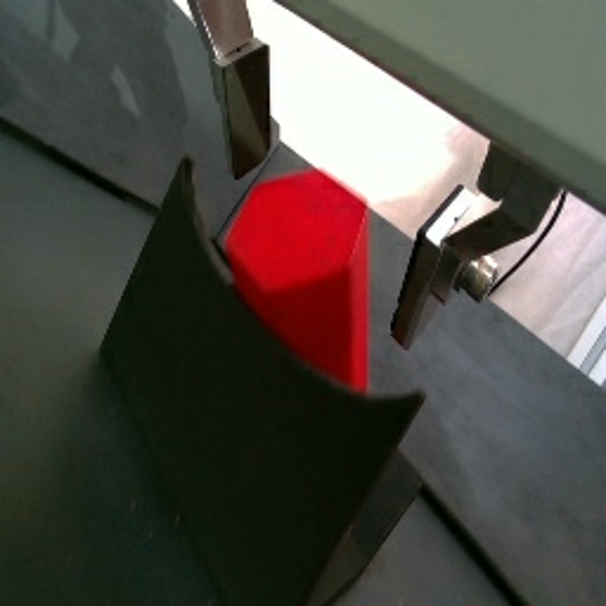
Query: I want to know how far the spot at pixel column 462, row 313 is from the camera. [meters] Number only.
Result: 0.40
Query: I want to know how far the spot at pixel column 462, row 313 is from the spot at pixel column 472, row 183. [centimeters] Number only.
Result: 20
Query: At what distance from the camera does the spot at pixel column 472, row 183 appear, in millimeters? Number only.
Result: 530
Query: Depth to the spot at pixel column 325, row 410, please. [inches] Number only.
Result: 4
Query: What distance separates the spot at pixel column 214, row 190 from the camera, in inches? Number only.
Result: 18
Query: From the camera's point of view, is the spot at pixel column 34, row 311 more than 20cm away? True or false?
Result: false
